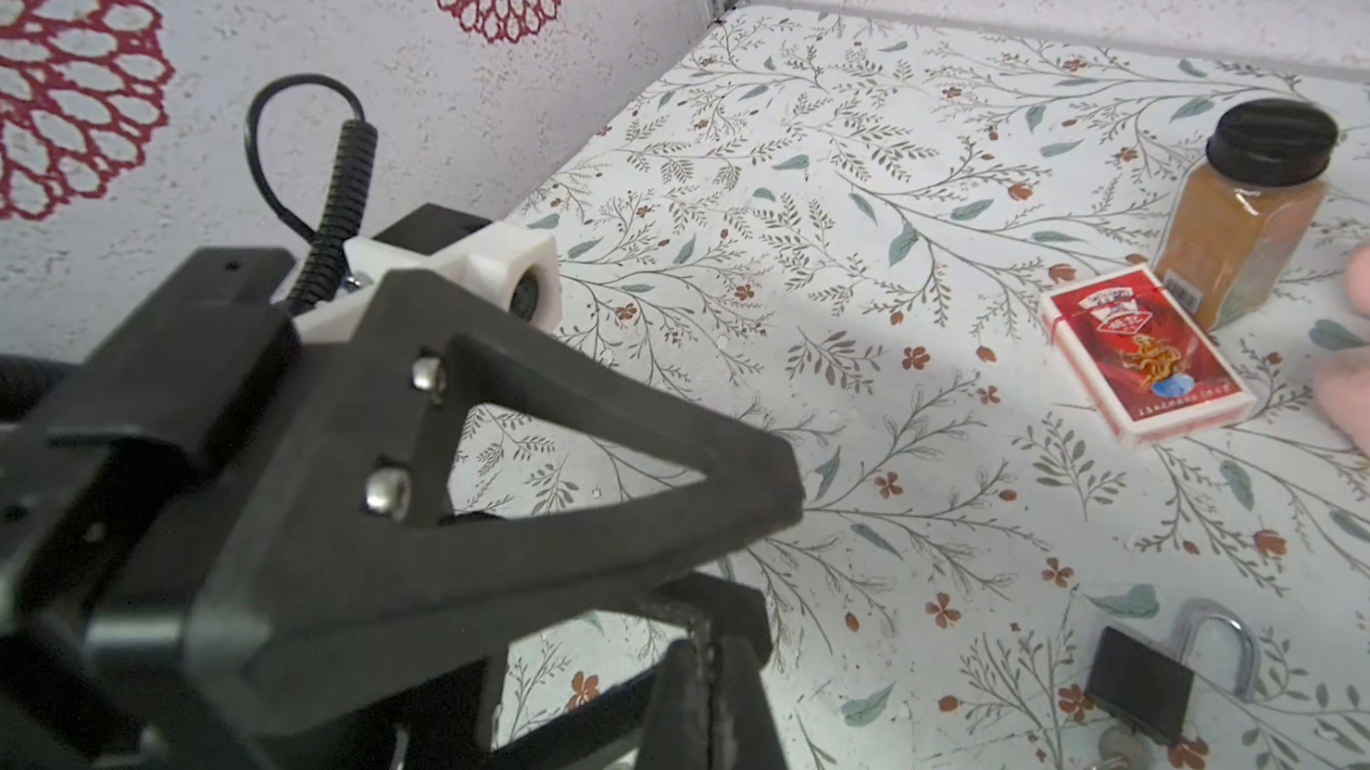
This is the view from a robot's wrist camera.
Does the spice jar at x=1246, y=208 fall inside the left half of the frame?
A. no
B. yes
A. no
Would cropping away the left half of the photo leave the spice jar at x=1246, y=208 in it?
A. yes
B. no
A. yes
